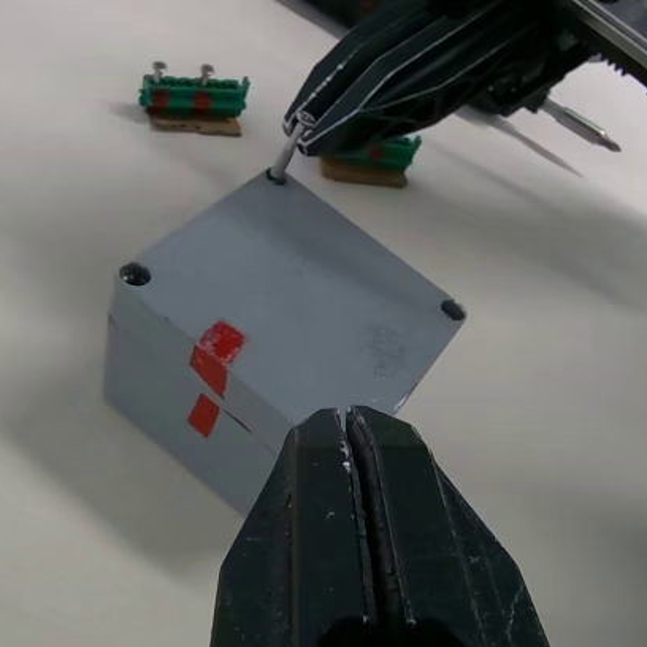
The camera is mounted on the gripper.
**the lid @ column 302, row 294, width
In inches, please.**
2.9 in

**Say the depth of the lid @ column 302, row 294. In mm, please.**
169 mm

